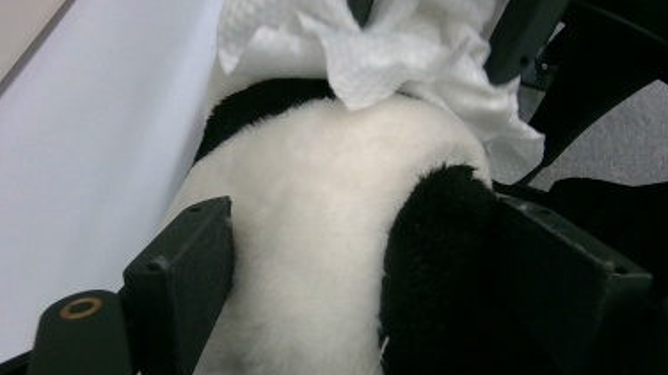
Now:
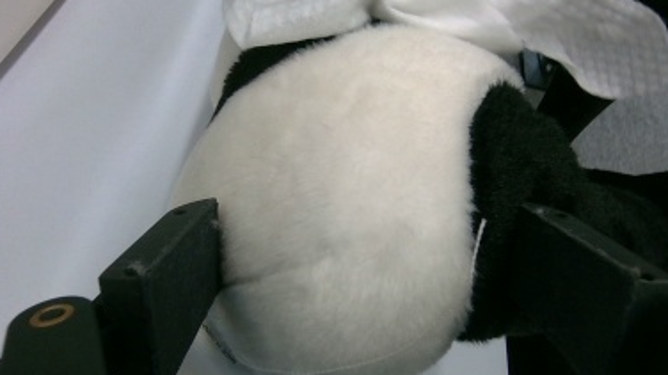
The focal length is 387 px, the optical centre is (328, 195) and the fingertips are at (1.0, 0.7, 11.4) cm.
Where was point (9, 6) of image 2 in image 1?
[13, 17]
